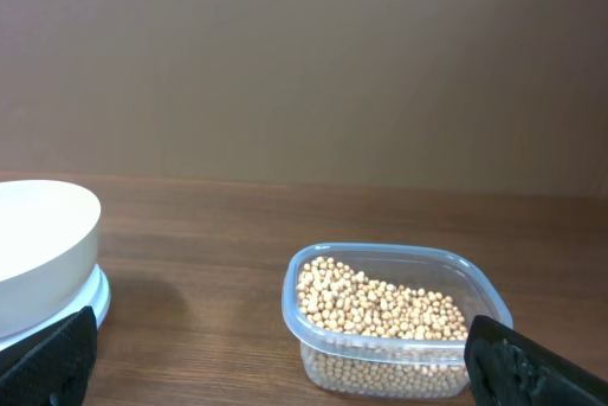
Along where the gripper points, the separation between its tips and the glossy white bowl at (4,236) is 24 centimeters.
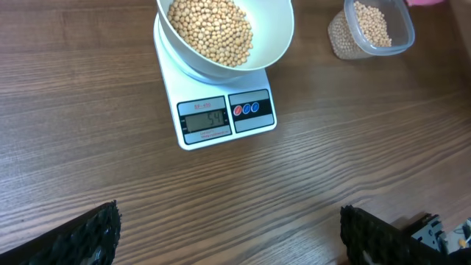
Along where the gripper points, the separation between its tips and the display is 22 centimeters.
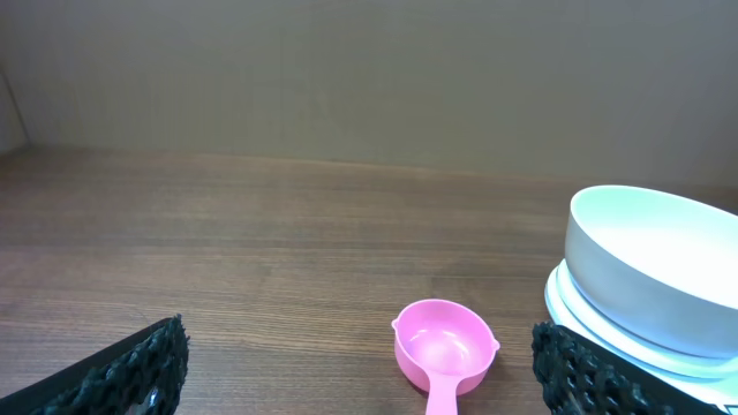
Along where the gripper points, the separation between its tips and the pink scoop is 15 centimeters.
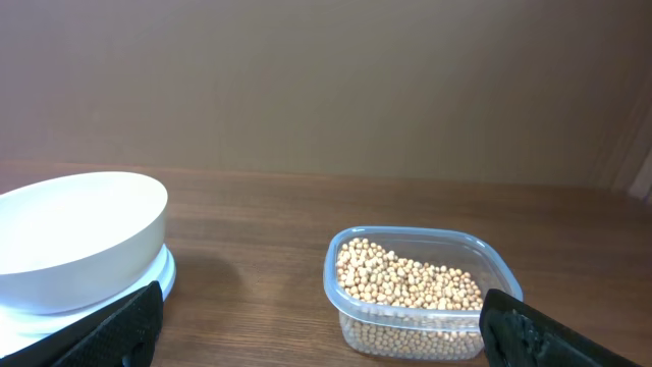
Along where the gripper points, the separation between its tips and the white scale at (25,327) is 12 centimeters.
